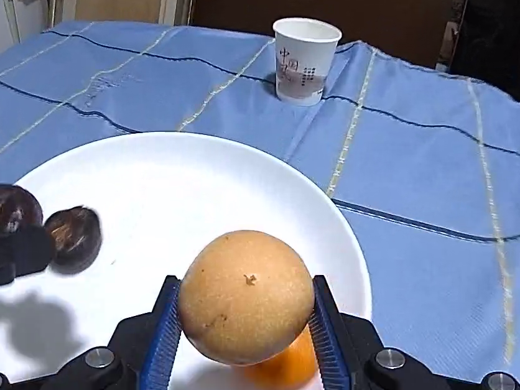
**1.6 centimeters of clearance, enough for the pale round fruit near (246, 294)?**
no

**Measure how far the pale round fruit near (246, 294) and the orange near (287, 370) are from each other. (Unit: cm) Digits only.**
9.8

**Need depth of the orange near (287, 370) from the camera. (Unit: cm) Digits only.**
16.7

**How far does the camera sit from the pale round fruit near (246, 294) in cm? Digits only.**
9.2

